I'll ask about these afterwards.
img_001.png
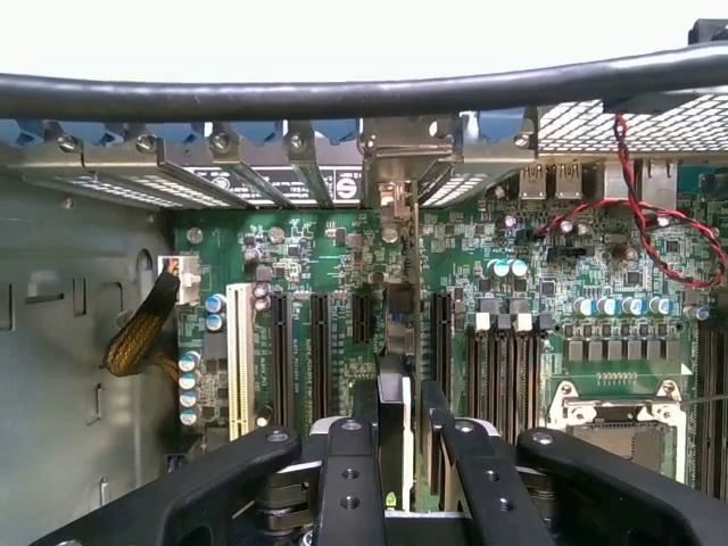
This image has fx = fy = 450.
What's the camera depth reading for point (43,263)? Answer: 14.5 cm
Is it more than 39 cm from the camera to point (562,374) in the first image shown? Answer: no
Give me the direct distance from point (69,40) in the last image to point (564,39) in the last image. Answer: 8.7 cm
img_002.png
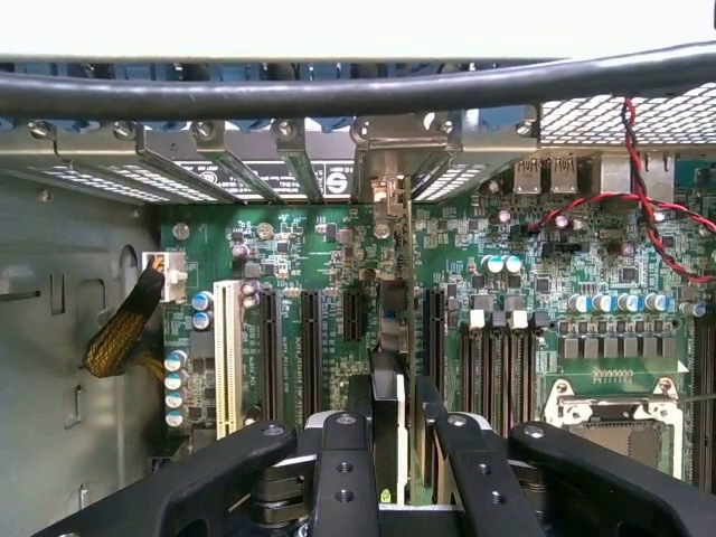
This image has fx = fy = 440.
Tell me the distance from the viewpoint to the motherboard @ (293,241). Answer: 22.3 cm
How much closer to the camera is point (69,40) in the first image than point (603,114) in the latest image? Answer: 6.7 cm
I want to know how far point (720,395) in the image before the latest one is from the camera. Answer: 21.0 cm
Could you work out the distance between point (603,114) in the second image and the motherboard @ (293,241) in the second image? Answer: 14.3 cm
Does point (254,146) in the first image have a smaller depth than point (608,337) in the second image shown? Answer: yes
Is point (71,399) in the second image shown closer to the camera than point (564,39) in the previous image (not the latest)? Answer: no
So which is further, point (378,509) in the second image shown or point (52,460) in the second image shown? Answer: point (52,460) in the second image shown
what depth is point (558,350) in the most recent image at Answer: 22.6 cm
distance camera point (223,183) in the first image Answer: 15.9 cm
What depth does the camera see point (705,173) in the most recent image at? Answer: 22.3 cm
